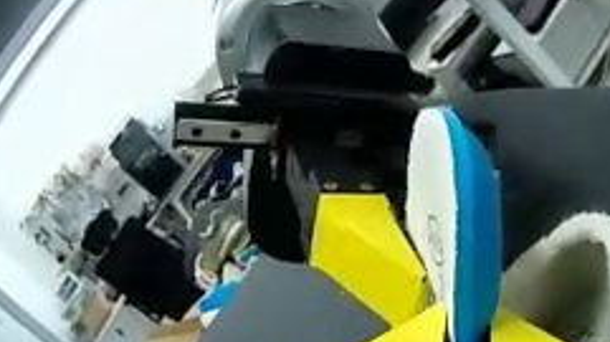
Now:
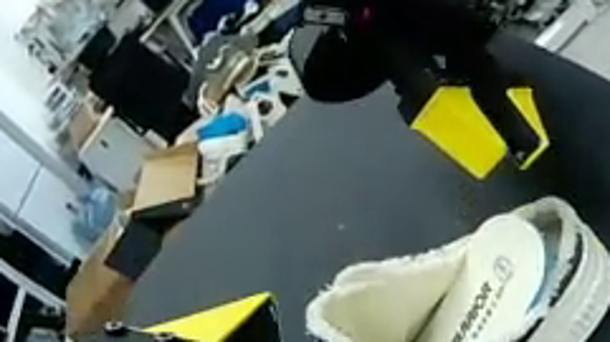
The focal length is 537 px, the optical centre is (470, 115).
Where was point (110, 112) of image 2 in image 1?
[122, 300]
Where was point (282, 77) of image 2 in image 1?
hidden
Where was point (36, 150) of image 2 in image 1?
[51, 339]
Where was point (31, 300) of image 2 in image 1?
out of view
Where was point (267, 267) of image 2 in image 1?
out of view
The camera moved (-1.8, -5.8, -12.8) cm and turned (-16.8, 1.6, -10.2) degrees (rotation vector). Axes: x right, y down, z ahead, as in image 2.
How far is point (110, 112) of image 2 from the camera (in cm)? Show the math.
Match in image 1: (122, 300)
Lens distortion: too large to triangulate
Depth by eye ≈ 331.7 cm
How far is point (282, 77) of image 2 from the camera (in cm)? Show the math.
Match in image 1: hidden, so can't triangulate
Depth by eye ≈ 132.5 cm
